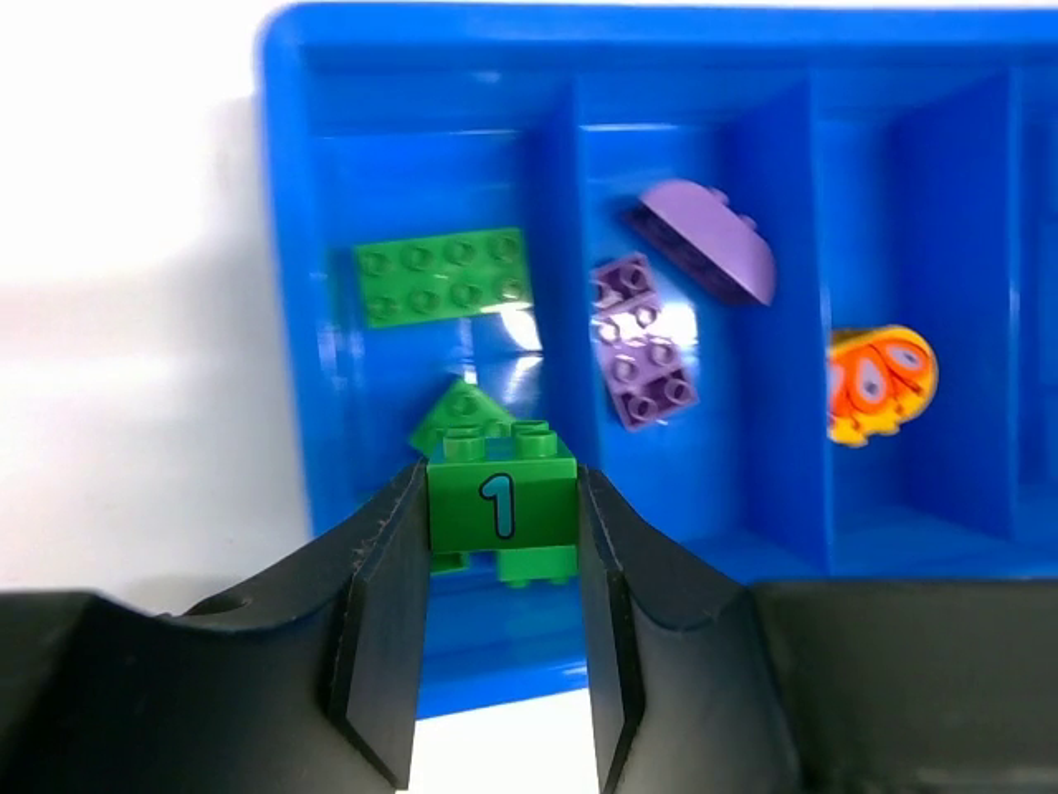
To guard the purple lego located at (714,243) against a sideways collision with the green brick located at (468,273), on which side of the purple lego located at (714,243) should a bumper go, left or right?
left
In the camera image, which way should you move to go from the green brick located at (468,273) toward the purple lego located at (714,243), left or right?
right
